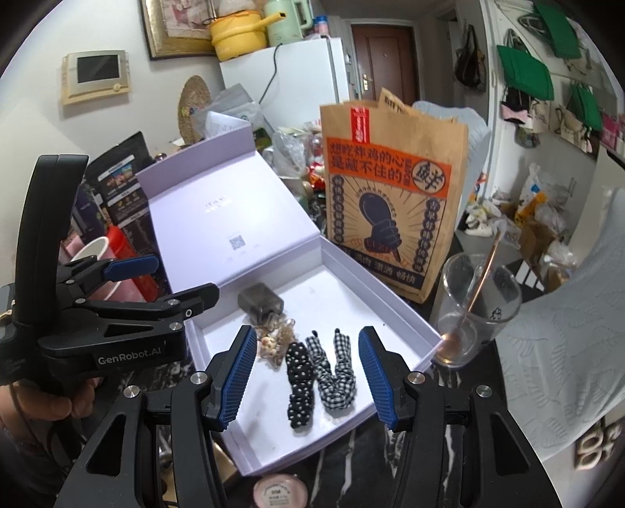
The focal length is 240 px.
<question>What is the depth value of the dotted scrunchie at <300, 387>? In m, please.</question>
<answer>I'd say 0.221 meters.</answer>
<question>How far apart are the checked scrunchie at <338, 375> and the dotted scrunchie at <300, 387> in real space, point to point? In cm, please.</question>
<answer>It's about 4.0 centimeters.</answer>
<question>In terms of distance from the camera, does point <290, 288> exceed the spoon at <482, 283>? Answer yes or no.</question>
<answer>Yes.</answer>
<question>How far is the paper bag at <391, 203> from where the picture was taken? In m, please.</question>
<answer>Estimated at 0.245 meters.</answer>
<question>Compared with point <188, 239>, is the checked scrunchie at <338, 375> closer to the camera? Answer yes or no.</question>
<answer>Yes.</answer>
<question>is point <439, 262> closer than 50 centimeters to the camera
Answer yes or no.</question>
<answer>Yes.</answer>
